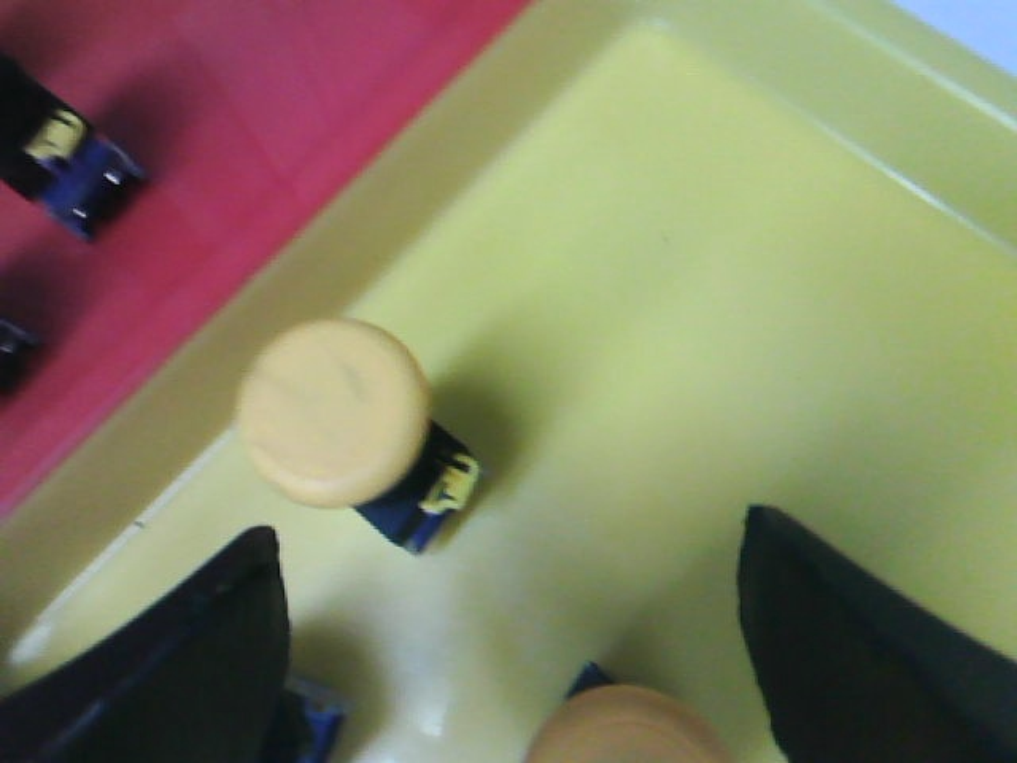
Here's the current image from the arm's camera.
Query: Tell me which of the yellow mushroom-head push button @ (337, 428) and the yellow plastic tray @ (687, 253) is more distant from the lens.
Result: the yellow plastic tray
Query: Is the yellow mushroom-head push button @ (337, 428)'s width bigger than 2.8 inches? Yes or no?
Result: no
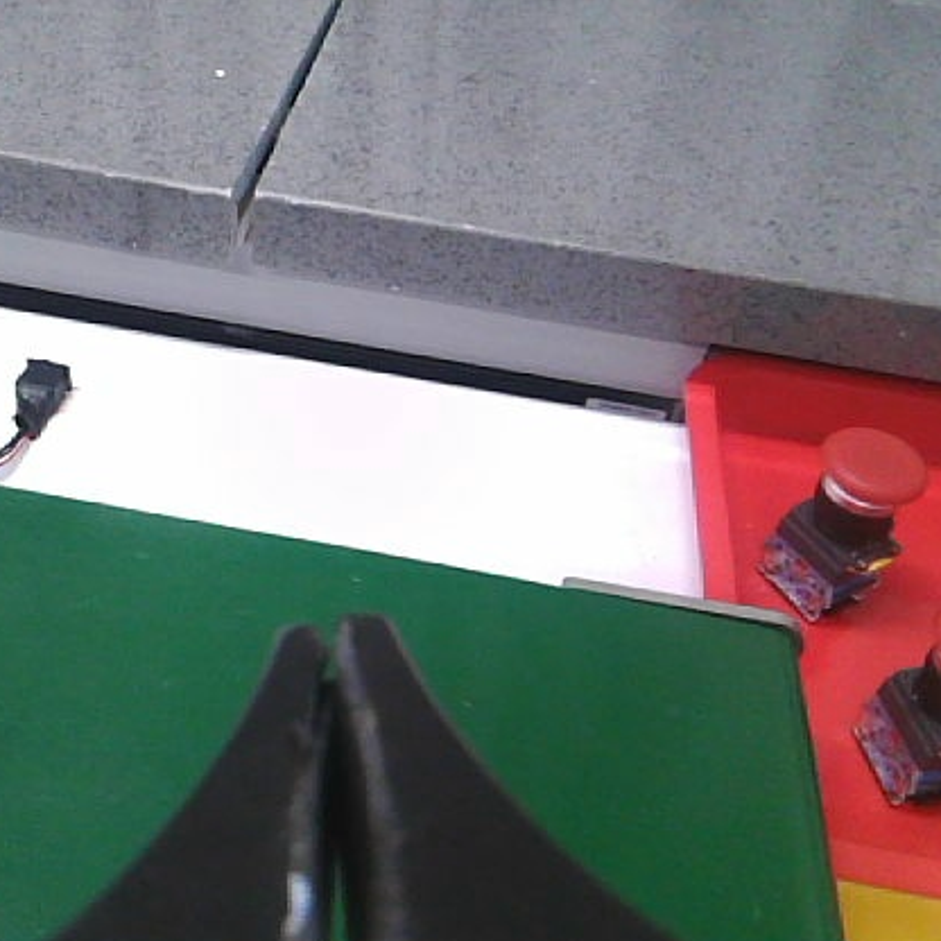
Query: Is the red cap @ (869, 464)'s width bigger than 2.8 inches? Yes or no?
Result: no
